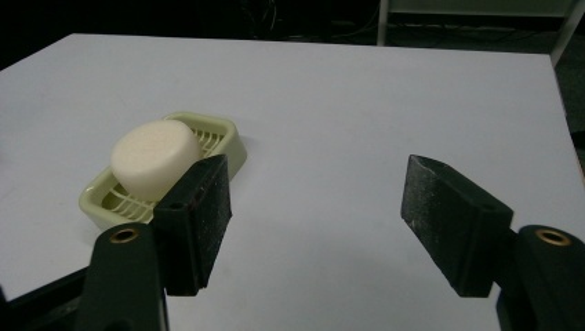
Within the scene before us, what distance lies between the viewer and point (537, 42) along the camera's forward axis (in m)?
1.44

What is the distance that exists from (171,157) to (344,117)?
0.17m

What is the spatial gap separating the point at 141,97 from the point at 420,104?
0.33m

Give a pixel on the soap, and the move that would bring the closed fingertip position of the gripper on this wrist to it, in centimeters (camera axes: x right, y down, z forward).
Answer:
(153,159), offset (-10.6, -1.3, 9.9)

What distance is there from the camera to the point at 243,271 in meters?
0.20

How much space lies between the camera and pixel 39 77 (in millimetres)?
468

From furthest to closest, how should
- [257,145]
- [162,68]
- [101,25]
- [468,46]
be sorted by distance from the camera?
[468,46]
[101,25]
[162,68]
[257,145]

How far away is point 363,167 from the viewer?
24.8cm

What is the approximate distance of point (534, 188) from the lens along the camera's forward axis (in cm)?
21.5

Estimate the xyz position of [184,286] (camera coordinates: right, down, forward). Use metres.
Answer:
(-0.027, 0.030, 0.074)

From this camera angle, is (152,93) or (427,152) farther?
(152,93)

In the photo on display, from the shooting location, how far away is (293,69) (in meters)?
0.37

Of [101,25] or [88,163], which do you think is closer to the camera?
[88,163]

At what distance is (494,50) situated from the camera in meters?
1.43

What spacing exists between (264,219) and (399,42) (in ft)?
5.50

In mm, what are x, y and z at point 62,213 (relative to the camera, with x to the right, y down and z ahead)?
(-201, 41, 261)

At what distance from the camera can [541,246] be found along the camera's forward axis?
0.205 ft

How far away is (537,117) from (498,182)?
9.1 centimetres
